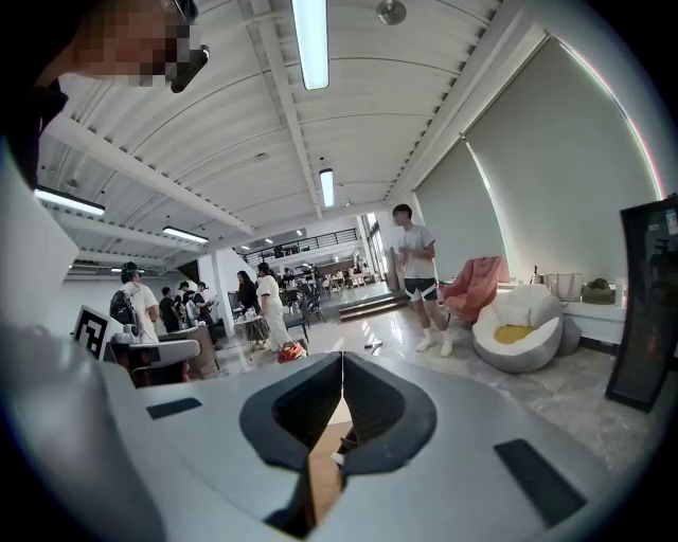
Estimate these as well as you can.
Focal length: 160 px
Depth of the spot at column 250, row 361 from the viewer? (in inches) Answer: 88.0 inches.
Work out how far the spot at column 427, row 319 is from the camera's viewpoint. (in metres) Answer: 1.672 metres.
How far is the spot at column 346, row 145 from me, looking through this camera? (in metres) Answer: 1.978 metres.
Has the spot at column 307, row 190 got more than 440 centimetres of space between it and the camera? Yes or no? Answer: No.
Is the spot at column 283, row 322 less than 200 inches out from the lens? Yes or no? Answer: Yes.
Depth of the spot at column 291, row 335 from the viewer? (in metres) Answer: 3.164 metres.
